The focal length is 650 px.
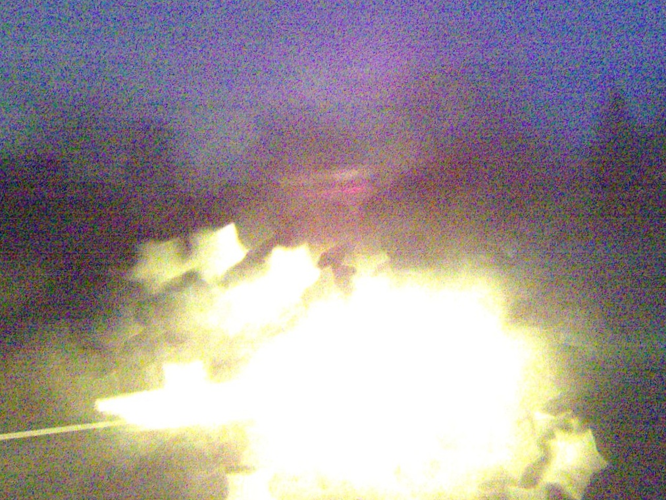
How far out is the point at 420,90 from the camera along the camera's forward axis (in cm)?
1624

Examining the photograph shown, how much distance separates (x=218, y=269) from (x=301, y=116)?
4.63 m

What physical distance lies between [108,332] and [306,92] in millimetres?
8040

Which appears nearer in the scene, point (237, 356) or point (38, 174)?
point (237, 356)

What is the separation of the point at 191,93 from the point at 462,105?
6343 millimetres

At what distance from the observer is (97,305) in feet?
30.9

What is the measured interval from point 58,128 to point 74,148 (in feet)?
5.39

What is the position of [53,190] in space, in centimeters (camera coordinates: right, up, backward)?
(-441, 92, -1038)

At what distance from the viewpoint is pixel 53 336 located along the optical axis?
7.68 m

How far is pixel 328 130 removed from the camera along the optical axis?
49.0ft

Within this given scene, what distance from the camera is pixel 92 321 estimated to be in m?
8.92

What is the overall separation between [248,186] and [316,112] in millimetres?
2364

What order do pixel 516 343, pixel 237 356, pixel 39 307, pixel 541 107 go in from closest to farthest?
pixel 516 343
pixel 237 356
pixel 39 307
pixel 541 107

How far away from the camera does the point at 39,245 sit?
10142mm

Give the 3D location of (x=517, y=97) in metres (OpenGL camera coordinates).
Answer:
(4.51, 3.57, -15.62)

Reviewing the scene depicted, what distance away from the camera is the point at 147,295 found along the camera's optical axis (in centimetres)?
988

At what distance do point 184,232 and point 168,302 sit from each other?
8.79ft

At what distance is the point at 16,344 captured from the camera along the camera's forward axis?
7378 millimetres

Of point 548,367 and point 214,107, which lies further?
point 214,107

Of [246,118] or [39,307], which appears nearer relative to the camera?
[39,307]

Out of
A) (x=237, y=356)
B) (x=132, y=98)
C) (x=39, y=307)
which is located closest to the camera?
(x=237, y=356)

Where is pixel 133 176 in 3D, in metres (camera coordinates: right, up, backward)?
(-3.62, 1.28, -11.90)

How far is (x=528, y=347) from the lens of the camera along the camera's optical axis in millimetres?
4161
